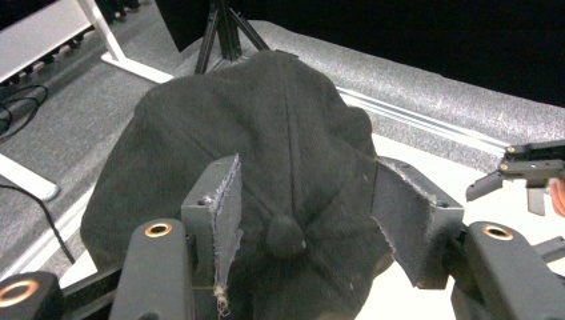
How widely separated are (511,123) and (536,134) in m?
0.105

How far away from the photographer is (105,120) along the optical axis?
1370mm

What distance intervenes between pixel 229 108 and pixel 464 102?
156.0 cm

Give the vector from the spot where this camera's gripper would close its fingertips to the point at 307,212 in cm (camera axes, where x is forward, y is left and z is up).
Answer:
(2.8, -0.2, -1.8)

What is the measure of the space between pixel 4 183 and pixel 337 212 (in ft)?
5.140

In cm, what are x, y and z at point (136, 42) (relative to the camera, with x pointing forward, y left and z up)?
(171.8, 87.4, 70.7)

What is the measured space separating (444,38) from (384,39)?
253 millimetres

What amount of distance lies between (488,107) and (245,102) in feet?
5.227

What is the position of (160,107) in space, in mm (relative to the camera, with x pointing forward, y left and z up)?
(163, 69, 30)

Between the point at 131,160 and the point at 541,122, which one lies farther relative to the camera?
the point at 541,122

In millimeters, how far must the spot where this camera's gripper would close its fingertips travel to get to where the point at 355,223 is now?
52

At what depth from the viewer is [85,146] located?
128.9 centimetres

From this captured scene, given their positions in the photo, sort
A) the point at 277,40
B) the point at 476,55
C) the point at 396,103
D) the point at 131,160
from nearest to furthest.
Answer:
the point at 131,160 < the point at 476,55 < the point at 396,103 < the point at 277,40

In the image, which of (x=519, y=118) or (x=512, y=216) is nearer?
(x=512, y=216)

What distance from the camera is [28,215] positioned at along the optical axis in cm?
110.2

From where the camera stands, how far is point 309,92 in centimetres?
16.7

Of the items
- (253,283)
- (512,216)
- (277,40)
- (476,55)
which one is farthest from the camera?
(277,40)

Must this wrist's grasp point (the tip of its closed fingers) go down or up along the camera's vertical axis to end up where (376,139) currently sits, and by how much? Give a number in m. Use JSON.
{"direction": "up", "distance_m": 0.041}

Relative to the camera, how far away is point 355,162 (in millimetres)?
157

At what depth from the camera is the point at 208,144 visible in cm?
15.3

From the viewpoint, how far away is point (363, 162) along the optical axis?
160 millimetres

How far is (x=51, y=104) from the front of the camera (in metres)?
1.440

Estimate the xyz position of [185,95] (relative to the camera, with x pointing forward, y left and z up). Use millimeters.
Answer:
(166, 56, 37)

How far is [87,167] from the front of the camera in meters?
1.224

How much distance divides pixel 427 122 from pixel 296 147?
4.494 ft

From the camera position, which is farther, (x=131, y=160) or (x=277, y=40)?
(x=277, y=40)

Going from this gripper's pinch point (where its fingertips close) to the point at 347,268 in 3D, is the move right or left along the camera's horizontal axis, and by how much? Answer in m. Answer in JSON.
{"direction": "right", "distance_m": 0.024}
